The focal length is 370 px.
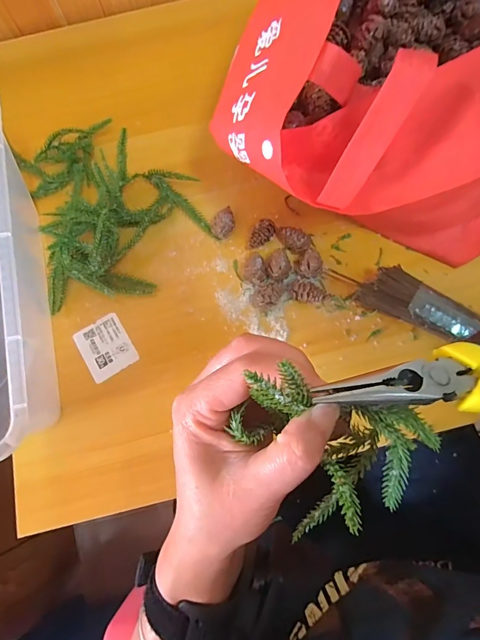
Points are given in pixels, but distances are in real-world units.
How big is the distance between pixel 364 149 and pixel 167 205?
224mm

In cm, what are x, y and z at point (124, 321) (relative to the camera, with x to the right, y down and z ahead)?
(-11.8, 0.1, 37.5)

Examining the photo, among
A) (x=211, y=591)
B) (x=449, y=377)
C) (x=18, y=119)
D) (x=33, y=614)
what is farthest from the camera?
(x=33, y=614)

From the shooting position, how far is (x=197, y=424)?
166mm

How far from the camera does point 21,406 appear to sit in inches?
8.72

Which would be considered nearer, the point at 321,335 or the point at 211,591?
the point at 211,591

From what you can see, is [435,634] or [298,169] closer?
[435,634]

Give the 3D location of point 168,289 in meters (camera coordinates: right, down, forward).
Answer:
(-0.074, -0.032, 0.381)

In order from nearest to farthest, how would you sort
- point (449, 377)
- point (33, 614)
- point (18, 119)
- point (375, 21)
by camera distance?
1. point (449, 377)
2. point (375, 21)
3. point (18, 119)
4. point (33, 614)

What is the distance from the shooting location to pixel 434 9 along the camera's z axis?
1.153ft

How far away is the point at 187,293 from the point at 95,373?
0.395 ft

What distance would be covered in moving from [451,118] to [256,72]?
143 mm

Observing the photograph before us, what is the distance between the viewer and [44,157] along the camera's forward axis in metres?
0.421

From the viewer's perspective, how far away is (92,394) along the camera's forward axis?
1.171 feet

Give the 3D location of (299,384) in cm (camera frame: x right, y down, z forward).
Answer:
(2.4, 2.6, 14.9)

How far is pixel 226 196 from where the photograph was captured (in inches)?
15.79

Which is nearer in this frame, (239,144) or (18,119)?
(239,144)

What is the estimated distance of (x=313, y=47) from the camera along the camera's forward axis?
0.761 ft

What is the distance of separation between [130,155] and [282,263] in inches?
9.09

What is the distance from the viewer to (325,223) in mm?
392

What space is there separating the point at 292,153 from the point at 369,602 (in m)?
0.308

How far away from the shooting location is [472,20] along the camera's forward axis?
0.337 m

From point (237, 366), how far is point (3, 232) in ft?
0.660
